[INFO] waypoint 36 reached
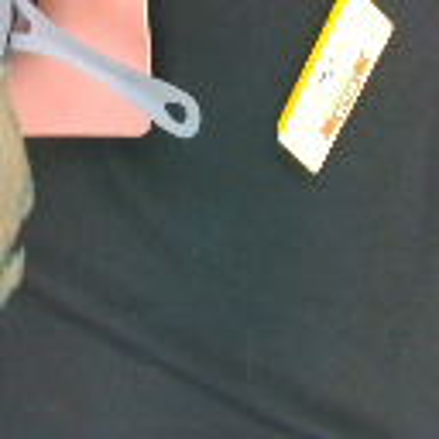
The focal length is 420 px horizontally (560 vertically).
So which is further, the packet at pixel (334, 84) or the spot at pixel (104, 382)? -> spot at pixel (104, 382)
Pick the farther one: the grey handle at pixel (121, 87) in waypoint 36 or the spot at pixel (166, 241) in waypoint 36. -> spot at pixel (166, 241) in waypoint 36
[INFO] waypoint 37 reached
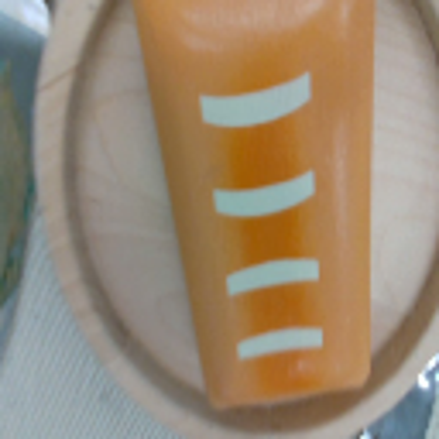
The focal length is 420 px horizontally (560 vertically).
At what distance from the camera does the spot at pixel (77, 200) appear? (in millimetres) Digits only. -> 121
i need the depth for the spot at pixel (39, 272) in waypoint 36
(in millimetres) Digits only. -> 320
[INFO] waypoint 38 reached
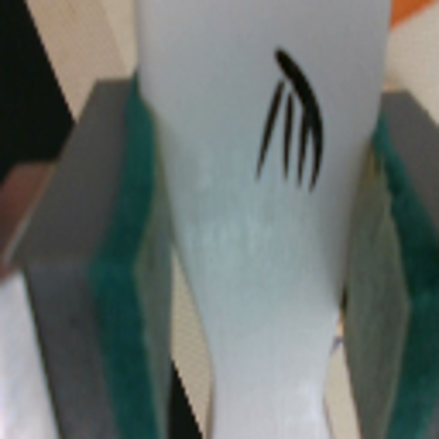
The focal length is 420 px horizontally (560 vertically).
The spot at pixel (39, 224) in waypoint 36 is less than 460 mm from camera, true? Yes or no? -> yes
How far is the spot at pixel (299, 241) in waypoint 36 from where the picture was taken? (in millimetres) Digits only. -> 319
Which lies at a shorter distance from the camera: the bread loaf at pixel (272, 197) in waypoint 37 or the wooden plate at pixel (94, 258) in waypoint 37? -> bread loaf
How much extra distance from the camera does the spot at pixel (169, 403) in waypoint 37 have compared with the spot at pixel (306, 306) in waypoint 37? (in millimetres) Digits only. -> 33
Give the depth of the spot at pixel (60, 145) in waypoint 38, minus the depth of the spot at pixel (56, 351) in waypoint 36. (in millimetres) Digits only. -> -85
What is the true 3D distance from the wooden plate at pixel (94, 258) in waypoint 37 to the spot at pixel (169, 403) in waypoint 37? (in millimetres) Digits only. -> 41
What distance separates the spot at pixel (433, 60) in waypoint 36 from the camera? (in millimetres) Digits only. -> 281
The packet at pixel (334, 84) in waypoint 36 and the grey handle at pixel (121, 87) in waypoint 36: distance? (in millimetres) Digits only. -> 140
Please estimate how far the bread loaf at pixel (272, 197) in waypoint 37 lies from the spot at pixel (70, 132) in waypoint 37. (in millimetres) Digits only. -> 59
